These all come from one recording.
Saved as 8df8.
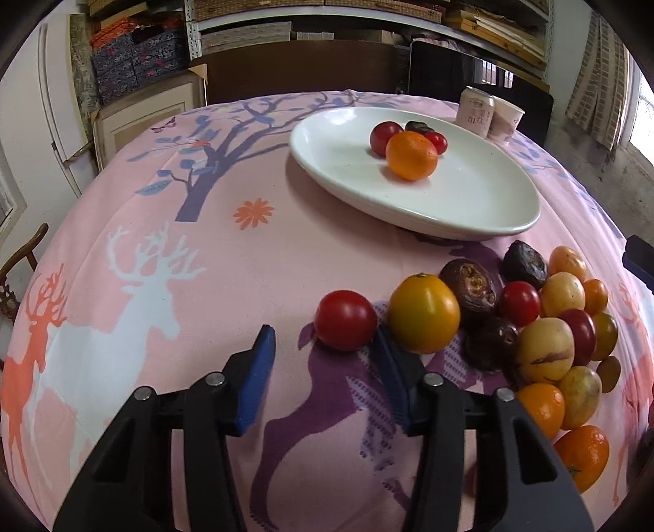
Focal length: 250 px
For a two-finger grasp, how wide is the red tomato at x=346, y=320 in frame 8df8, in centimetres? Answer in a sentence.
The red tomato at x=346, y=320 in frame 8df8 is approximately 2.9 cm in width.
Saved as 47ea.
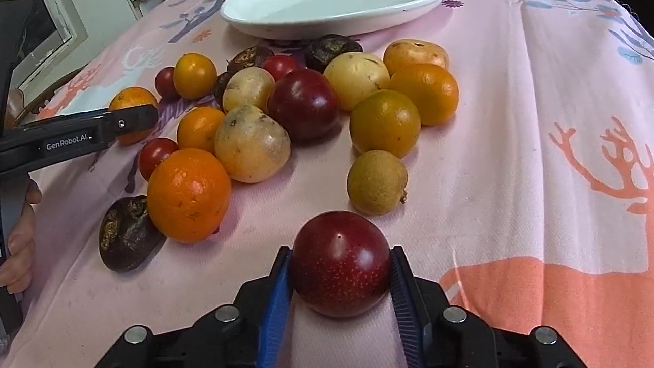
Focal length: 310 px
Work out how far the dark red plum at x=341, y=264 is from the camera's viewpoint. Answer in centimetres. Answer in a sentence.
Seen from the camera, the dark red plum at x=341, y=264 lies at a depth of 9.9 cm.
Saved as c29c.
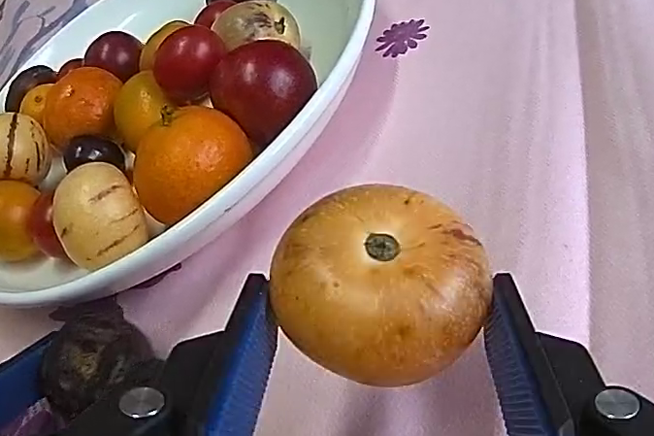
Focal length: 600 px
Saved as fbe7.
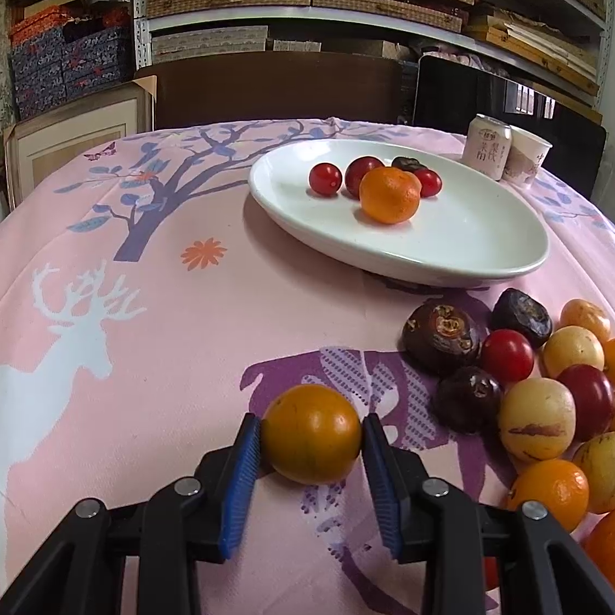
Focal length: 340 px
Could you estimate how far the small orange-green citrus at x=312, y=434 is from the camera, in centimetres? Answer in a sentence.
Along the camera's viewing axis, the small orange-green citrus at x=312, y=434 is 10.2 cm out.
